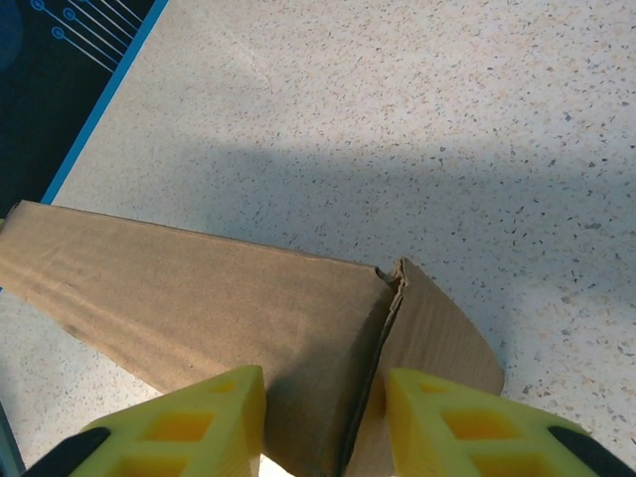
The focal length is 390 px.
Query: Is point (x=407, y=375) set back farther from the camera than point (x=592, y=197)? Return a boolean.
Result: False
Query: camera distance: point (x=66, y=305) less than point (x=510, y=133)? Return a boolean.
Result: True
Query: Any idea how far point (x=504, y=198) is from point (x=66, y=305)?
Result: 0.248 m.
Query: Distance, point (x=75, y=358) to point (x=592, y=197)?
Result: 0.510 m.
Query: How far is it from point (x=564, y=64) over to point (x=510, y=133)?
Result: 0.057 m.
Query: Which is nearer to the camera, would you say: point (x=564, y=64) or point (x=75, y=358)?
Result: Point (x=564, y=64).
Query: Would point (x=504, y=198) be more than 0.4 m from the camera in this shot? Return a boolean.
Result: False
